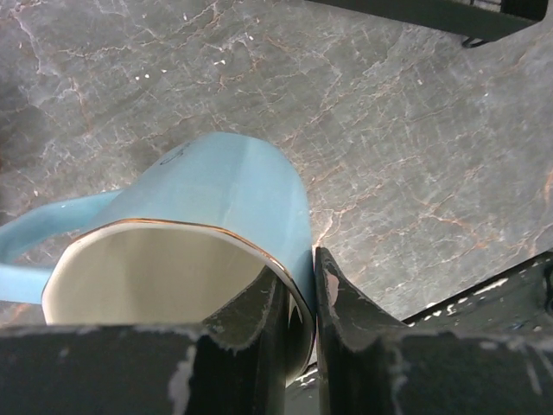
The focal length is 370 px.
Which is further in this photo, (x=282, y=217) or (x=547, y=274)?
(x=547, y=274)

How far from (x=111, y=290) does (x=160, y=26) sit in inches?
9.47

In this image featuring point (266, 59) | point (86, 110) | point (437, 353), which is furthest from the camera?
point (266, 59)

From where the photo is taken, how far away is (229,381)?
4.8 centimetres

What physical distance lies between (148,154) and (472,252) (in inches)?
13.21

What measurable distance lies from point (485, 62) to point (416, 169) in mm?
133

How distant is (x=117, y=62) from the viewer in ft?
0.972

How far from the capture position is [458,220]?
37.7cm

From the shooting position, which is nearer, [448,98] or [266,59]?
[266,59]

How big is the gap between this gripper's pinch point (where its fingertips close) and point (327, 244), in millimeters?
204

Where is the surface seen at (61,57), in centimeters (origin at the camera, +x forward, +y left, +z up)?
(28.8, 15.8, 11.1)

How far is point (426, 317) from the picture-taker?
382mm

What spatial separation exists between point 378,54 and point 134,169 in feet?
0.780

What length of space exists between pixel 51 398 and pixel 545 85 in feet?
1.617

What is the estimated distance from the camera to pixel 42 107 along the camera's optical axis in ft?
0.950

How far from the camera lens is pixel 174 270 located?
15.6 cm

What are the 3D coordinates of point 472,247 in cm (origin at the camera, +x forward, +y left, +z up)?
(38.5, -21.1, -4.3)

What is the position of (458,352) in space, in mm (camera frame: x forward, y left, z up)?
(32, -16, -13)

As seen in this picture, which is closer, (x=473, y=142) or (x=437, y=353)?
(x=437, y=353)

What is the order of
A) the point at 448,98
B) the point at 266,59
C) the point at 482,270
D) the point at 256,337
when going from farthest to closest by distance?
the point at 482,270 > the point at 448,98 > the point at 266,59 > the point at 256,337

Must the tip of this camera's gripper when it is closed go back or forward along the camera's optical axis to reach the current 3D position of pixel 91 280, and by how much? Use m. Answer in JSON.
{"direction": "back", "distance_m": 0.025}

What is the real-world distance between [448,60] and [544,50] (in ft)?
0.408

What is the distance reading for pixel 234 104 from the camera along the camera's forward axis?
31.8cm

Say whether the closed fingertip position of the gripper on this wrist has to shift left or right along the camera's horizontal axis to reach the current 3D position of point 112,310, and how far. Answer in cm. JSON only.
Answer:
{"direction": "left", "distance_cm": 6.7}

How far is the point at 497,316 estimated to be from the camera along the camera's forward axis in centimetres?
40.1

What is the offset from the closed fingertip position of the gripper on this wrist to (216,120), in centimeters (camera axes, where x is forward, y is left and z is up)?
(16.7, 5.9, 9.1)

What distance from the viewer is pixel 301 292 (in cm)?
10.7
